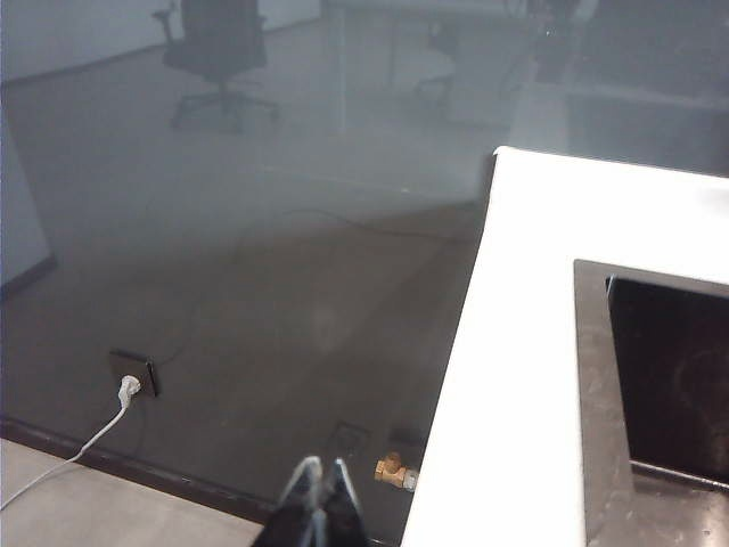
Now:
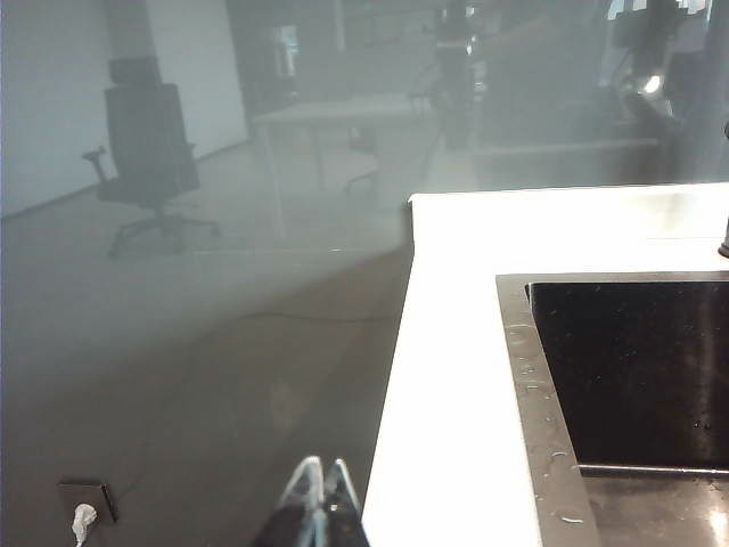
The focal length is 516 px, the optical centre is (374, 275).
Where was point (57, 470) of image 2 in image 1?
[110, 342]
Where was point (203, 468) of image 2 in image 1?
[242, 368]
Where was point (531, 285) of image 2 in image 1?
[613, 279]
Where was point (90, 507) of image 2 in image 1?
[135, 379]
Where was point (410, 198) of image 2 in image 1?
[496, 150]
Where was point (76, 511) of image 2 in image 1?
[123, 380]
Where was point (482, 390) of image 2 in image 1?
[543, 401]
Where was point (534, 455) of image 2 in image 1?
[591, 493]
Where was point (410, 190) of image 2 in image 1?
[497, 141]
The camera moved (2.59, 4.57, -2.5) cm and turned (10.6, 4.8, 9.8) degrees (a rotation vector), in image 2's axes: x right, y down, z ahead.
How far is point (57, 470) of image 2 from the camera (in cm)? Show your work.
Match in image 1: (110, 342)
Lens distortion: small
With the camera's turn undone = (110, 342) rotated by (-10.6, -4.8, -9.8) degrees = (63, 502)
Shift in y = 502 - 470 = 32 px
Pixels from centre = 502 - 275 = 227 px
Depth = (focal length * move down - pixels from centre * move ahead) / shift = (516 * 4.57 - 227 * (-2.5)) / 32 = (2358.12 - (-567.5)) / 32 = 2925.62 / 32 = 91.4 cm
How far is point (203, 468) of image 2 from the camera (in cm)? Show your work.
Match in image 1: (242, 368)
Lens distortion: small
With the camera's turn undone = (242, 368) rotated by (-10.6, -4.8, -9.8) degrees = (214, 502)
Shift in y = 502 - 468 = 34 px
Pixels from centre = 502 - 275 = 227 px
Depth = (focal length * move down - pixels from centre * move ahead) / shift = (516 * 4.57 - 227 * (-2.5)) / 34 = (2358.12 - (-567.5)) / 34 = 2925.62 / 34 = 86.0 cm
